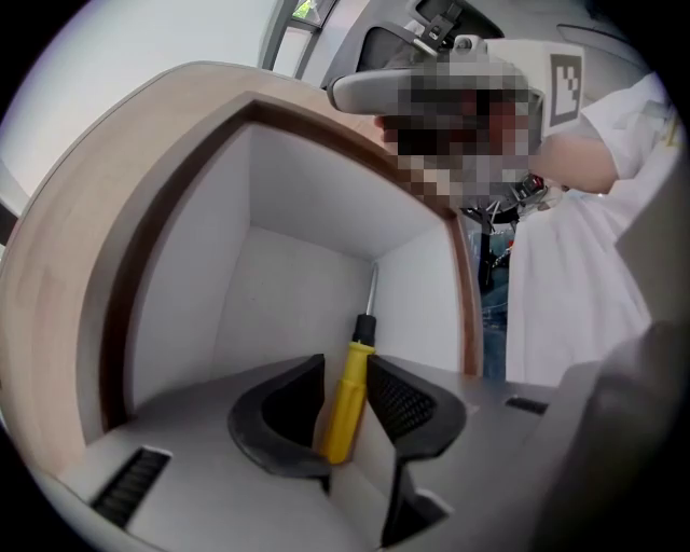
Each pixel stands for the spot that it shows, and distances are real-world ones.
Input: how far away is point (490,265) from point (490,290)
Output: I'd say 0.040 m.
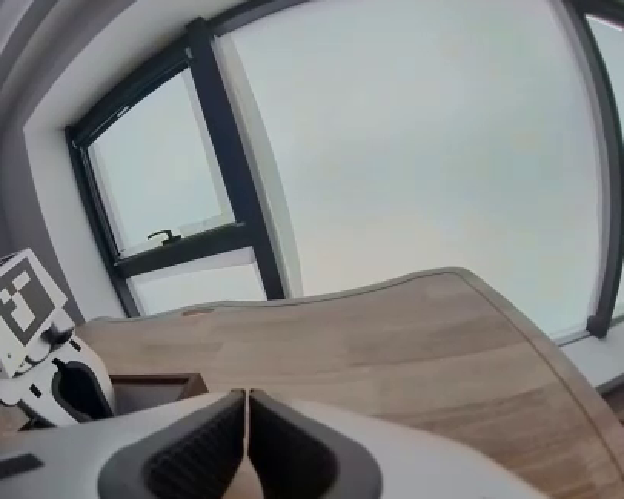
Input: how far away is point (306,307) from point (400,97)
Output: I'd say 0.814 m.
